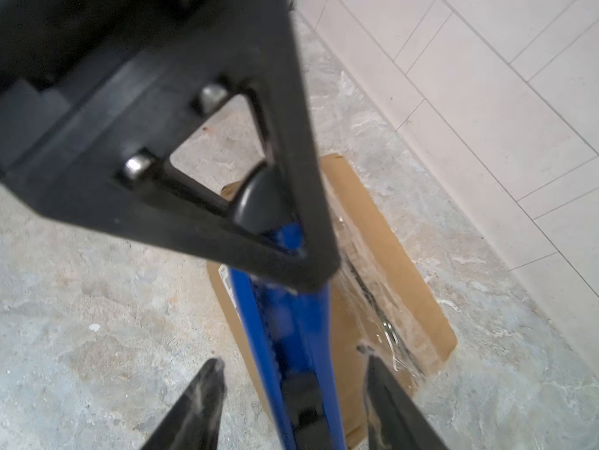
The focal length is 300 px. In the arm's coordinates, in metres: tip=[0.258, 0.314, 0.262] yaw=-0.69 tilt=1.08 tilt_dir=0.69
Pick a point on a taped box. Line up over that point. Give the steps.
Taped box: at (389, 319)
Going straight down, the gripper lands at: (198, 405)
Offset right in the picture ~ 0.108 m
Offset up in the picture ~ 0.044 m
Picture right, in the arm's axes = (cos(yaw), sin(yaw)) = (cos(-0.69), sin(-0.69)) = (0.771, -0.637)
Picture up, in the arm's axes = (-sin(yaw), cos(yaw)) = (0.637, 0.771)
Move = offset right * picture right + offset up * picture up = 0.108 * (0.771, -0.637) + 0.044 * (0.637, 0.771) = (0.111, -0.035) m
Goal = tip + move = (0.258, 0.314) + (0.111, -0.035) = (0.369, 0.279) m
Distance to move = sqrt(0.111**2 + (-0.035)**2) = 0.116 m
Lined up before moving (within 0.02 m)? 0.116 >= 0.02, so no
